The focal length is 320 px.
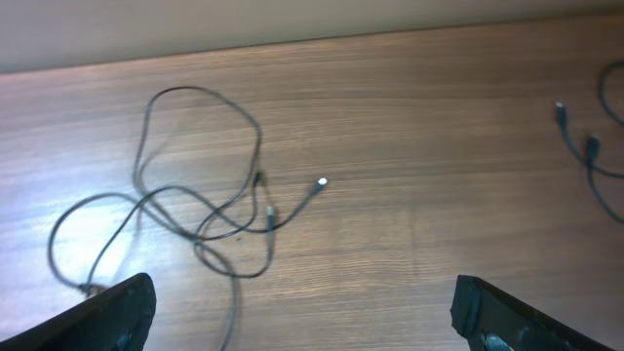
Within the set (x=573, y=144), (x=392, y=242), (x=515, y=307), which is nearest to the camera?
(x=515, y=307)

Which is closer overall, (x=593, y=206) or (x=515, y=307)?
(x=515, y=307)

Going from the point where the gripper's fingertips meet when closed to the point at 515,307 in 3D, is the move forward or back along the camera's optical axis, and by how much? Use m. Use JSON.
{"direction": "back", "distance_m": 0.023}

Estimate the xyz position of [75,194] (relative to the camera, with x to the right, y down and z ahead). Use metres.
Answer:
(-0.333, 0.028, 0.446)

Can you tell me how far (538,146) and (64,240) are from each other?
68.7 cm

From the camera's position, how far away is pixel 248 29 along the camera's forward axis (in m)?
0.486

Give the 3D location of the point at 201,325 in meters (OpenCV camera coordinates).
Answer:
(-0.137, 0.192, 0.401)

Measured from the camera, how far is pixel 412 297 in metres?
0.408

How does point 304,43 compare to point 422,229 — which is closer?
point 422,229

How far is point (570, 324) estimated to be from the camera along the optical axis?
399mm

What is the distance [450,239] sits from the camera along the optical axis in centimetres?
42.7

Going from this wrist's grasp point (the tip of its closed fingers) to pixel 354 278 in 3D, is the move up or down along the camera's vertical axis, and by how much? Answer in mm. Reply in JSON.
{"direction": "down", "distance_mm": 101}

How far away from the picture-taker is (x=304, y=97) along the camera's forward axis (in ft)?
1.589

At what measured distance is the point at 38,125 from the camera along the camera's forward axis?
0.475m

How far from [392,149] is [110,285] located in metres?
0.428

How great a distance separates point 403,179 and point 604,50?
402 millimetres

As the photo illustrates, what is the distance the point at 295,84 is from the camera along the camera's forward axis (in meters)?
0.491

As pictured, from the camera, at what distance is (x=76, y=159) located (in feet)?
1.509

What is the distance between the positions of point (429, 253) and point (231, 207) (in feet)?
0.908

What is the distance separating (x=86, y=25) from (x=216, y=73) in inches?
7.29

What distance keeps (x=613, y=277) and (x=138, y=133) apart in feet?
2.254

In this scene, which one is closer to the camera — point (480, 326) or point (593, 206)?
point (480, 326)

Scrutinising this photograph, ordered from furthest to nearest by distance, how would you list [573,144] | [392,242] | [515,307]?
[573,144]
[392,242]
[515,307]

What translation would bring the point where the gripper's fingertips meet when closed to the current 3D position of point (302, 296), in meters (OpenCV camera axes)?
(-0.008, 0.123, 0.314)

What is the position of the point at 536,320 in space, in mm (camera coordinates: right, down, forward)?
(48, 31, 66)

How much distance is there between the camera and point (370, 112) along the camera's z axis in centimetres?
47.7

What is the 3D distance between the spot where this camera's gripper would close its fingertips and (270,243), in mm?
341
